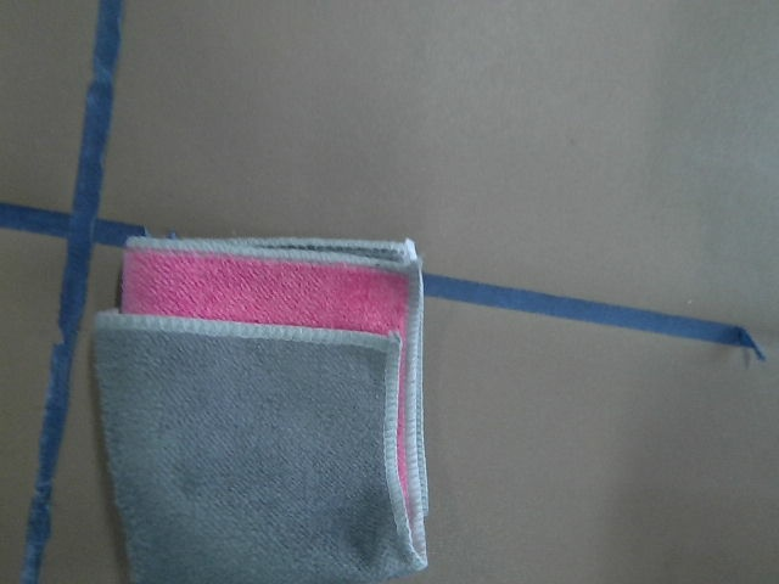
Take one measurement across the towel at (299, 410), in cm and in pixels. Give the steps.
Actual size ~ 13.2 cm
Edges: (102, 410), (421, 410)
Size in pixels = 421 - 102 = 319 px
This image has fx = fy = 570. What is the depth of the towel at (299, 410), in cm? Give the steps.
Distance = focal length * actual size / size in pixels = 570 * 13.2 / 319 = 23.6 cm
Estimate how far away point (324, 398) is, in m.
0.24
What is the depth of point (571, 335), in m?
0.27
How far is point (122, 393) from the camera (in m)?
0.23
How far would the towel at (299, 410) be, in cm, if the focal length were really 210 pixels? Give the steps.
Distance = focal length * actual size / size in pixels = 210 * 13.2 / 319 = 8.7 cm
